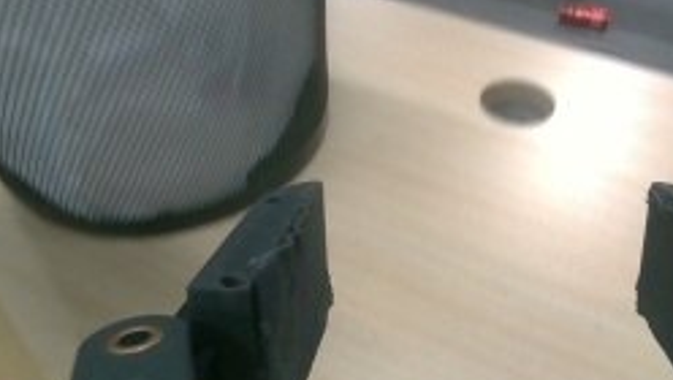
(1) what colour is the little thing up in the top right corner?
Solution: it's red.
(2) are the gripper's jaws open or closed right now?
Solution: they're open, with a wide gap between them.
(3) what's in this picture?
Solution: a dark gripper is held open over a light wood-look table with a round hole in it, next to a dark mesh container, with a small shiny red object on a grey surface in the far corner.
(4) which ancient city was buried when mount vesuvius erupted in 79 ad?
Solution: pompeii was buried, along with nearby towns like herculaneum.
(5) The surface at column 52, row 226 — depth? Report lengths in mm. Digits only.
Solution: 330
